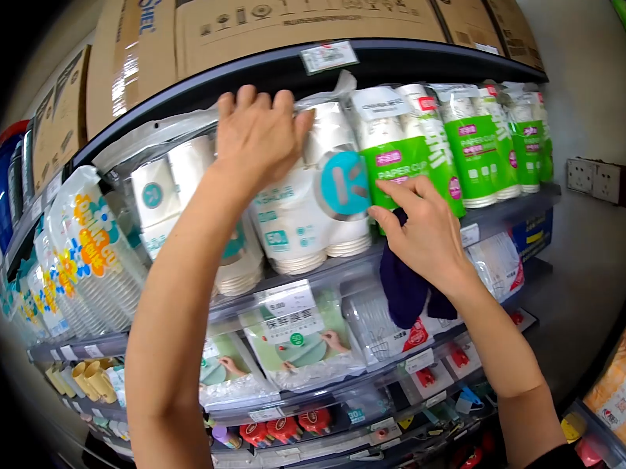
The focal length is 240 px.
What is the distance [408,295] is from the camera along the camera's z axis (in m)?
0.267

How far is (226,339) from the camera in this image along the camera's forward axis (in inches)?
13.93

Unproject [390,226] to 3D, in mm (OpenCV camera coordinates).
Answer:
(80, -8, 242)

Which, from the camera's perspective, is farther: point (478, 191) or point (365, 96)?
point (478, 191)

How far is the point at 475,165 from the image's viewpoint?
0.301m

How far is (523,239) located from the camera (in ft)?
1.425

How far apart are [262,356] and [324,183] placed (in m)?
0.292

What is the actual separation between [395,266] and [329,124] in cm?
18.0

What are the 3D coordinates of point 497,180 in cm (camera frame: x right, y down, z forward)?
(29.7, -9.4, 30.3)

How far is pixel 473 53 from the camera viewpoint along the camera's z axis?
23.0cm

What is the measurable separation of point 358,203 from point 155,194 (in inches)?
9.66

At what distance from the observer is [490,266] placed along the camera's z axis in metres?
0.402

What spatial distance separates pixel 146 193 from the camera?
0.231 meters

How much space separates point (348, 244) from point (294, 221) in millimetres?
78

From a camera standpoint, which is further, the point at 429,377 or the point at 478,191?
the point at 429,377

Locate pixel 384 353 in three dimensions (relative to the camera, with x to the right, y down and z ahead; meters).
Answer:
(0.125, 0.217, 0.384)

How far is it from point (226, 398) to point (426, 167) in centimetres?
51.5

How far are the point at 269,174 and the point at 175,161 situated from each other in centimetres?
12.3

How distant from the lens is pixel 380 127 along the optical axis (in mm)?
273

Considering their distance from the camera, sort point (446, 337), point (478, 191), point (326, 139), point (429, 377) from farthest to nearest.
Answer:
point (429, 377)
point (446, 337)
point (478, 191)
point (326, 139)

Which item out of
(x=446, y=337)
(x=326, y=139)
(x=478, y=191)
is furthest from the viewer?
(x=446, y=337)

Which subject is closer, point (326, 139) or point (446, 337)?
point (326, 139)

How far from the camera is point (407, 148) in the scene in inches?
10.51
